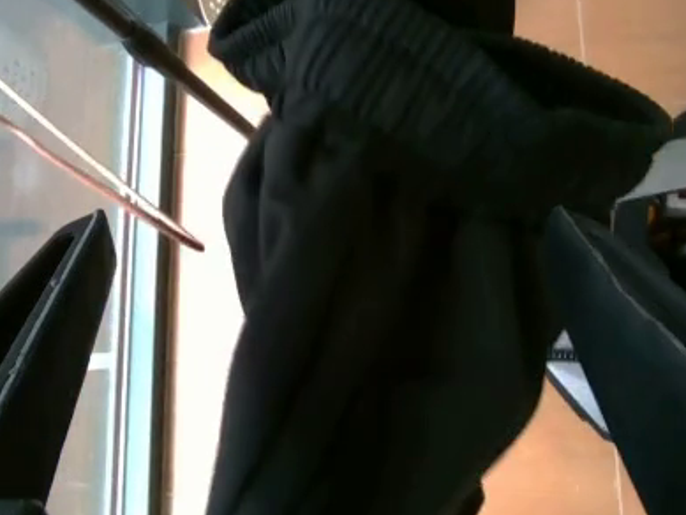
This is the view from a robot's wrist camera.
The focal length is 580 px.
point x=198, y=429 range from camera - 4.2 ft
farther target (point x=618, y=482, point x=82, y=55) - point x=82, y=55
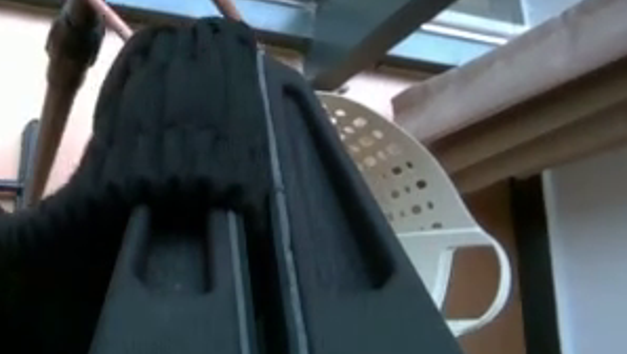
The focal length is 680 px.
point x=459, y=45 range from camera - 4.8 ft
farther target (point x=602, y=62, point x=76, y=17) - point x=602, y=62
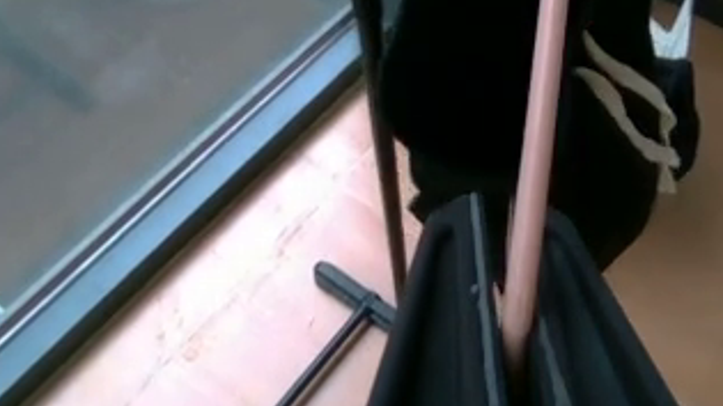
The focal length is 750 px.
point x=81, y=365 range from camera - 4.2 ft
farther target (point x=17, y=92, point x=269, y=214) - point x=269, y=214
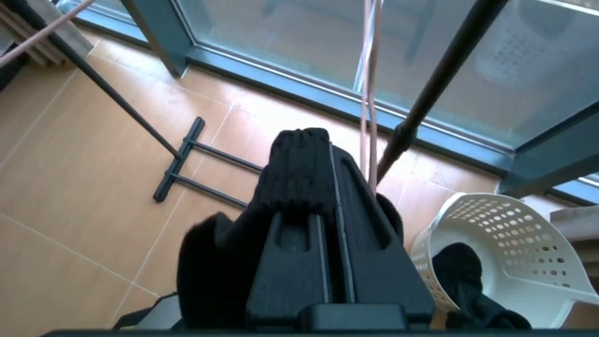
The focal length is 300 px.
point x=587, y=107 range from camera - 2.8 ft
